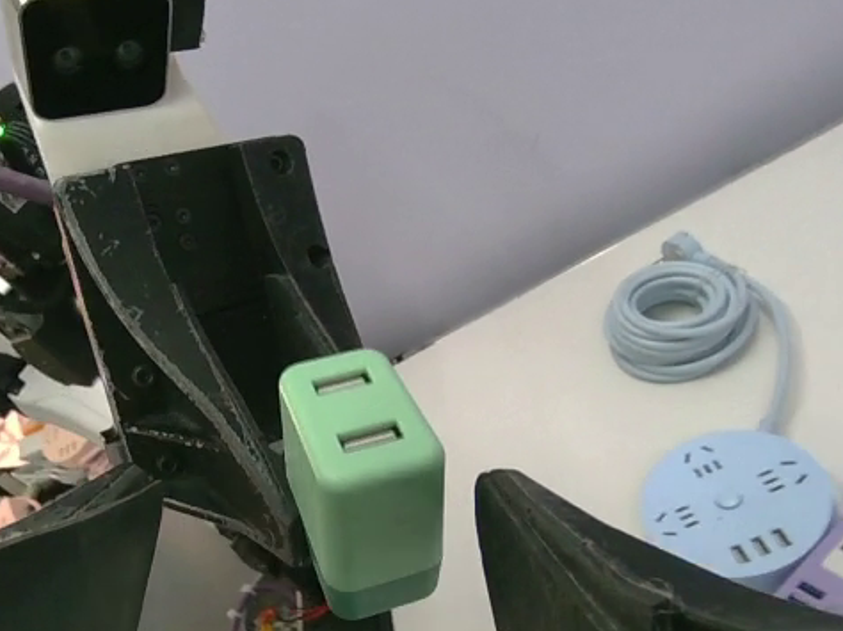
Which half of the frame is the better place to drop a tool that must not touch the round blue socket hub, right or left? left
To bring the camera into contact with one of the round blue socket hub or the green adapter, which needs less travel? the green adapter
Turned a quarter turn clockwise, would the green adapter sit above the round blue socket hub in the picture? yes
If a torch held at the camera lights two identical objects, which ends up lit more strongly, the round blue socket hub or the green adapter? the green adapter
